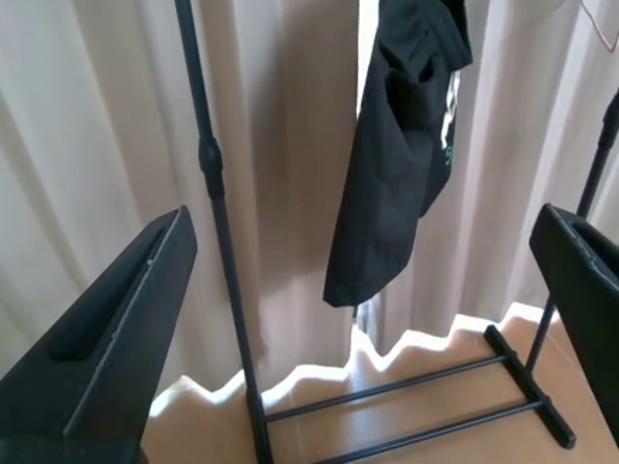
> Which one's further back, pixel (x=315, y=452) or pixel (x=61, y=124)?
Pixel (x=315, y=452).
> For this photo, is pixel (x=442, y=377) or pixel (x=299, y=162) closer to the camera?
Pixel (x=299, y=162).
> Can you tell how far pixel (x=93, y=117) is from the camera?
858 millimeters.
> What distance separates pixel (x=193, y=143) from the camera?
871 millimeters.
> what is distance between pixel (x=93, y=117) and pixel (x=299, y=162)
392 millimeters.
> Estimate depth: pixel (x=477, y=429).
1171 millimeters.
